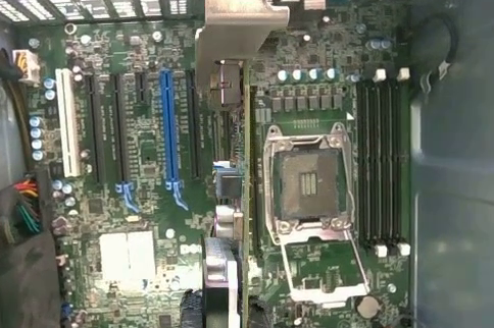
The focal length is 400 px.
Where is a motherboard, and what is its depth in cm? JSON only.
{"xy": [133, 242], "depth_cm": 34.0}
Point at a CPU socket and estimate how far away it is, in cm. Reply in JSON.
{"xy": [311, 181], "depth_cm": 34.5}
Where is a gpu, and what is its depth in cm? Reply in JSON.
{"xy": [221, 283], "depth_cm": 13.1}
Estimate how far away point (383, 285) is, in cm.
35.9
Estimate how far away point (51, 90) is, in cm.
32.4
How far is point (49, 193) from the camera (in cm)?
33.0
